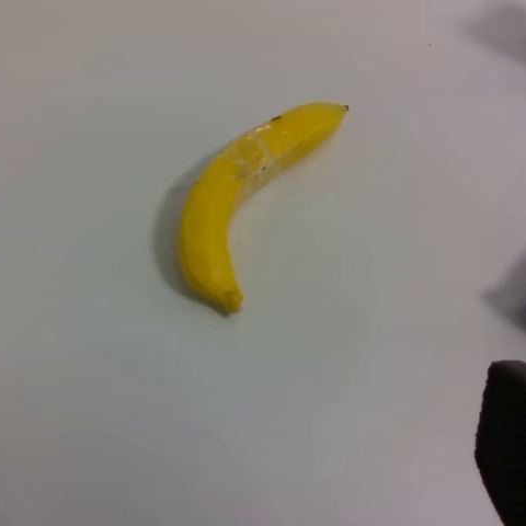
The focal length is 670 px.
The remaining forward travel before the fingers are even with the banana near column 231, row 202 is 30.7 centimeters.
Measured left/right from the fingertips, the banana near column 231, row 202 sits 3.0 centimeters right.
